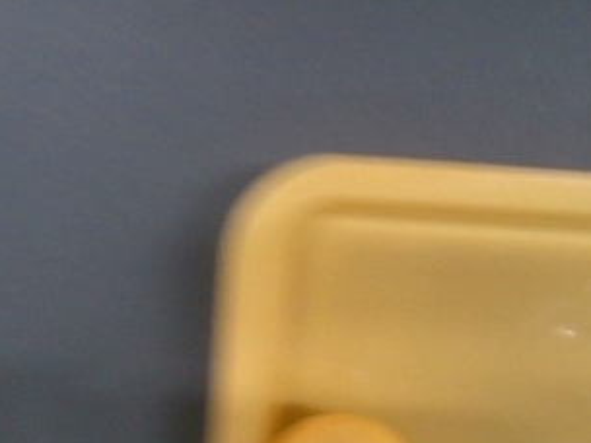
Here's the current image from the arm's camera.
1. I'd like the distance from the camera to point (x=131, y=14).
about 27.3 centimetres
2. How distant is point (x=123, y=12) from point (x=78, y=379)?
about 14.3 centimetres
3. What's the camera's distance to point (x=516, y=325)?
about 30.7 centimetres
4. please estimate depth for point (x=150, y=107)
about 27.9 centimetres
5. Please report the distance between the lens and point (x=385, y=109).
about 29.0 centimetres
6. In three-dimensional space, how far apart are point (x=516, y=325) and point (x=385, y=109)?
about 10.0 centimetres
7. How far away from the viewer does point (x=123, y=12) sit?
about 27.3 centimetres
